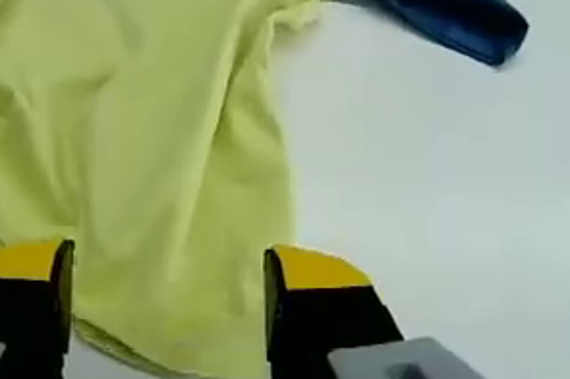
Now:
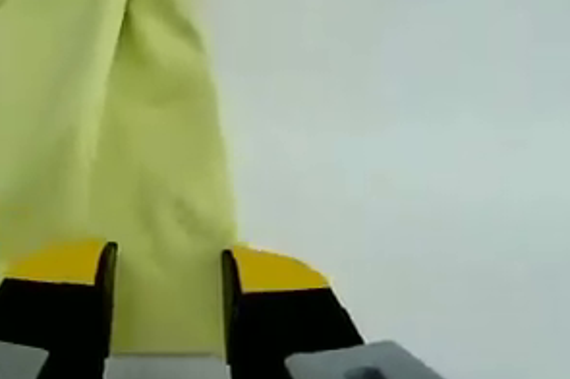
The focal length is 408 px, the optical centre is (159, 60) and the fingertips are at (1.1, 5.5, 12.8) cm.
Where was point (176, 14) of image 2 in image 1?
[262, 111]
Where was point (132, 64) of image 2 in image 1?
[222, 150]
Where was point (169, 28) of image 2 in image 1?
[254, 121]
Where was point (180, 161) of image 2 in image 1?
[260, 229]
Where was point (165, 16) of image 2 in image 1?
[252, 111]
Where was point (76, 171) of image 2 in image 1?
[172, 238]
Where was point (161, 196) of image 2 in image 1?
[242, 258]
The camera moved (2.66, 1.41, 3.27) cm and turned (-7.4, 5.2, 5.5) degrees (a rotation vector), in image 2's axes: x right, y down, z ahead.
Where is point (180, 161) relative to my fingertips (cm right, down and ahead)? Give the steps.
In image 1: (260, 229)
Lens distortion: too large to triangulate
Depth ≈ 13.9 cm
Right of the camera = (x - centre x) × depth / focal length = (180 - 159) × 13.9 / 408 = 0.7 cm
Down from the camera = (y - centre y) × depth / focal length = (161 - 60) × 13.9 / 408 = 3.4 cm
From the fingertips = (right, down, depth) - fingertips = (0.7, 3.4, 13.9) - (1.1, 5.5, 12.8) = (-0.4, -2.1, 1.1) cm
Between the fingers? no
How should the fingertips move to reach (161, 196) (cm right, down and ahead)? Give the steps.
In image 1: (242, 258)
Lens distortion: too large to triangulate
Depth ≈ 13.3 cm
Right of the camera ≈ 0.0 cm
Down from the camera ≈ 4.6 cm
From the fingertips = (right, down, depth) - fingertips = (0.0, 4.6, 13.3) - (1.1, 5.5, 12.8) = (-1.1, -0.9, 0.5) cm
Between the fingers? maybe
